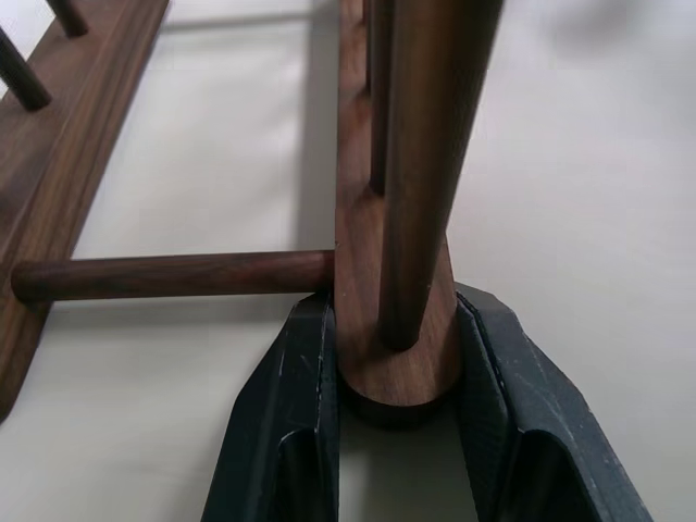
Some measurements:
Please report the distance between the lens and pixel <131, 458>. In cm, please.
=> 8.8 centimeters
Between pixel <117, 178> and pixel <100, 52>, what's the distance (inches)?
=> 1.8 inches
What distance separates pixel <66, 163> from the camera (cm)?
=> 12.2 centimeters
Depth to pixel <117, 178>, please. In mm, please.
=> 142 millimeters
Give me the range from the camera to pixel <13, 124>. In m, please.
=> 0.126 meters
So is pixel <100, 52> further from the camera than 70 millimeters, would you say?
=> Yes
